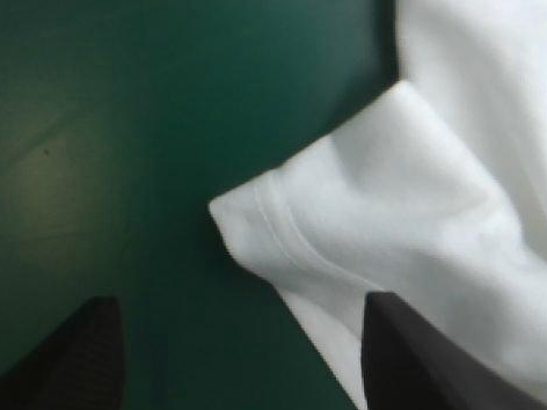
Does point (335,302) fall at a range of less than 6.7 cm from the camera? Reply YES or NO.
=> NO
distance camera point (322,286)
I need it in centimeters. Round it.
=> Approx. 16 cm
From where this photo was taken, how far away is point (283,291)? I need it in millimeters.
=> Approx. 163 mm
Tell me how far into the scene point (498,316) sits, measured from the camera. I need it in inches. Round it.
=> Approx. 6 in
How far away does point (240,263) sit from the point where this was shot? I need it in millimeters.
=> Approx. 158 mm
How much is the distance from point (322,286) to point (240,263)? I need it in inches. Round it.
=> Approx. 1 in
